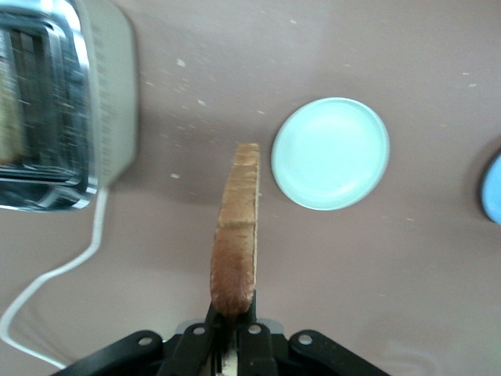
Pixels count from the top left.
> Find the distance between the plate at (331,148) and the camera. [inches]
In camera coordinates, the plate at (331,148) has a depth of 20.9 inches.
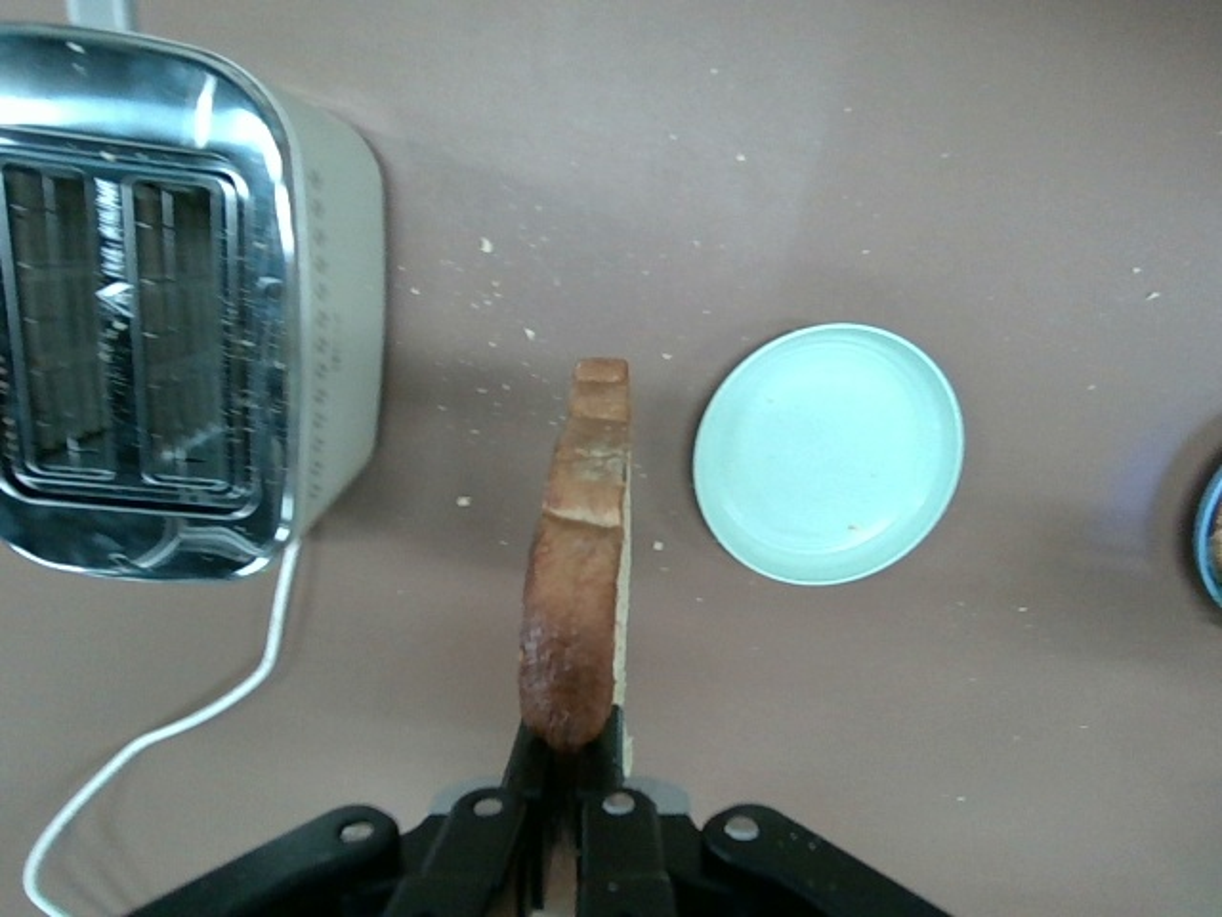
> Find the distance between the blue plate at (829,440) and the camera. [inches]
In camera coordinates, the blue plate at (829,440) has a depth of 21.8 inches.
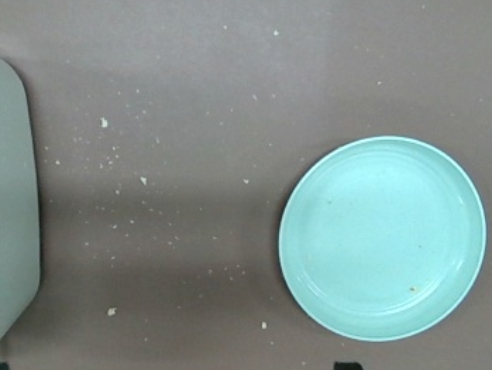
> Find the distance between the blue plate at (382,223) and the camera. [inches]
In camera coordinates, the blue plate at (382,223) has a depth of 20.9 inches.
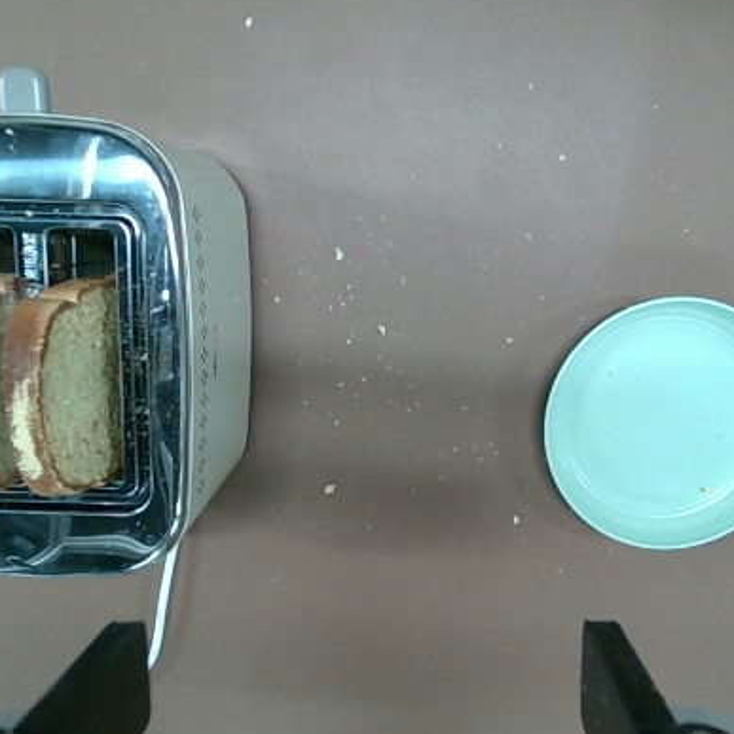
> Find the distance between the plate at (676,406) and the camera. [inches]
In camera coordinates, the plate at (676,406) has a depth of 22.6 inches.
